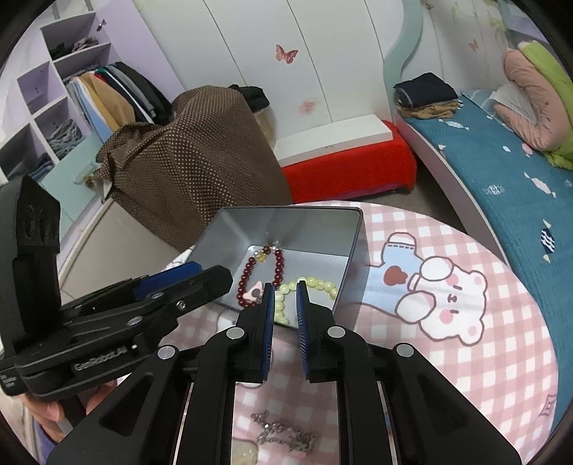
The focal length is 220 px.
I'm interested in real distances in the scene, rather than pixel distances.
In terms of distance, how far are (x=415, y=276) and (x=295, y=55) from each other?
4.155ft

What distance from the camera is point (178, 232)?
90.9 centimetres

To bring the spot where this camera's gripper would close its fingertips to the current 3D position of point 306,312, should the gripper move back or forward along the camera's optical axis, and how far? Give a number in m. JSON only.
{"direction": "back", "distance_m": 0.037}

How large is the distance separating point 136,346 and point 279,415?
0.432ft

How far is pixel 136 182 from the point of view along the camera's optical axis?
681mm

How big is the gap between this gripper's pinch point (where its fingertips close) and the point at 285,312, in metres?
0.072

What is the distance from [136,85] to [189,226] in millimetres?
894

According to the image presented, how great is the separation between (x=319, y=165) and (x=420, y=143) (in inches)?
20.65

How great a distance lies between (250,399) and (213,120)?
0.781 m

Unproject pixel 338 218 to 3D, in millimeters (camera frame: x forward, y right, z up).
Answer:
(167, 44, 16)

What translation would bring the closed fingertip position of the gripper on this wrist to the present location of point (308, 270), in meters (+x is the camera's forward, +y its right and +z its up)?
(0.087, 0.025, 0.005)

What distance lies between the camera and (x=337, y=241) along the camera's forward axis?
0.192 meters

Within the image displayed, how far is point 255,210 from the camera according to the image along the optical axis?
0.204 m

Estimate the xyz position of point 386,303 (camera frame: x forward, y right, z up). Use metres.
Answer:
(0.166, 0.087, -0.054)

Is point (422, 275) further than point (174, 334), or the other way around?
point (174, 334)

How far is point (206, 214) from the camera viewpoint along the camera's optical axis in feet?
2.321

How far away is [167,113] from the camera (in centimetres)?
100.4

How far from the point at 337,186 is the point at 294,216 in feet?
3.339

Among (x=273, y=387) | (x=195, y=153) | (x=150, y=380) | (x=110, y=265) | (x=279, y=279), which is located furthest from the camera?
(x=110, y=265)

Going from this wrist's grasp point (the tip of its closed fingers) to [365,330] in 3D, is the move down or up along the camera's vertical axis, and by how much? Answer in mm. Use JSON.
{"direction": "down", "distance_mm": 38}

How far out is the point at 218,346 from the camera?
0.232 ft

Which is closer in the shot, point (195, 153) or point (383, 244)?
point (383, 244)

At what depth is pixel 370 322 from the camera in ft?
0.528

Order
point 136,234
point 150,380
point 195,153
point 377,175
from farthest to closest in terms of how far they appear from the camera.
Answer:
1. point 377,175
2. point 136,234
3. point 195,153
4. point 150,380

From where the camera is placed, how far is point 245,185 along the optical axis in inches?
30.46

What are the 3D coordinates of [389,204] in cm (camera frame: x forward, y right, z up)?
(114.1, 60.7, 19.5)

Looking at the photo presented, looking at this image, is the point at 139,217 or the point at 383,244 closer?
the point at 383,244
